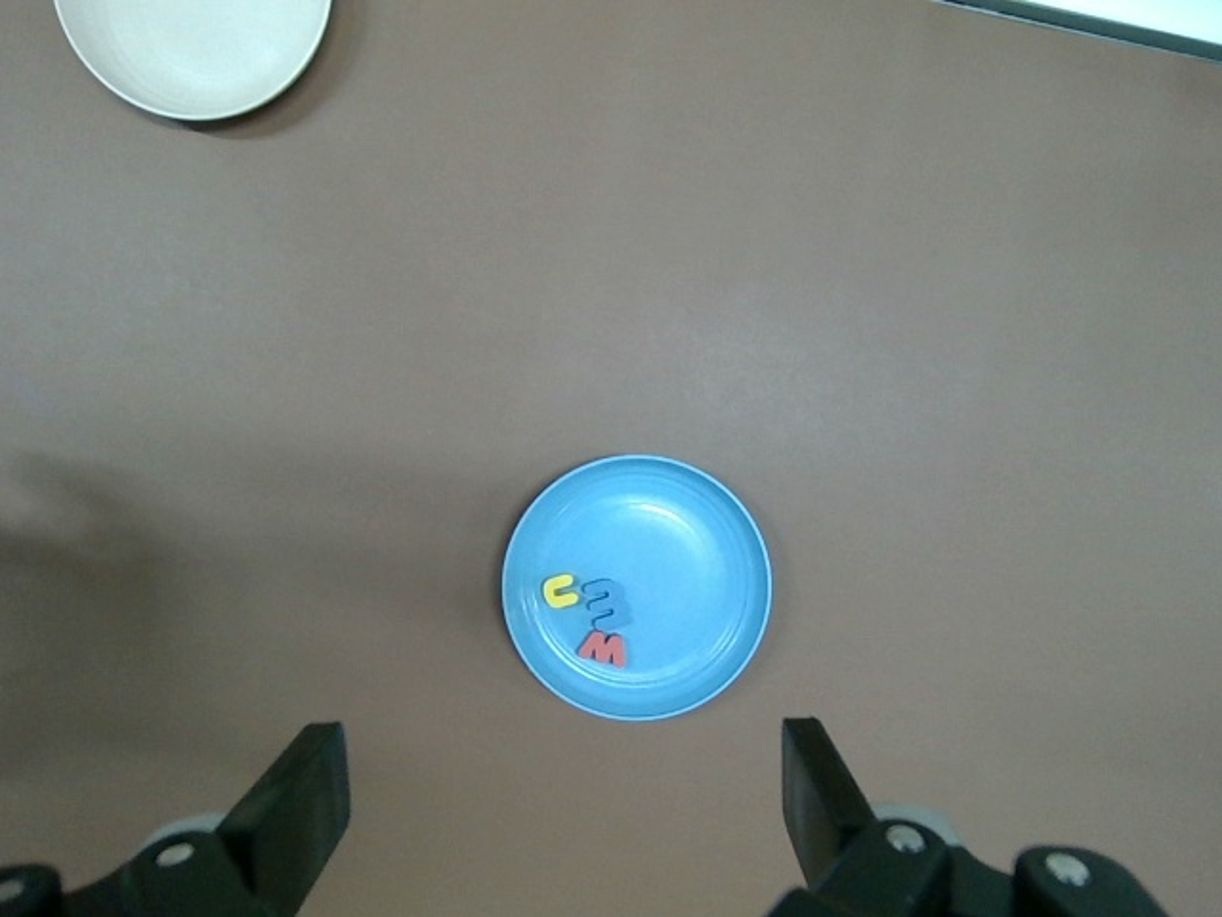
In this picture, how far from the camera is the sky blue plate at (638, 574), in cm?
I'd estimate 55.8 cm.
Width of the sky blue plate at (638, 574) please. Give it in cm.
Close to 19.7 cm.
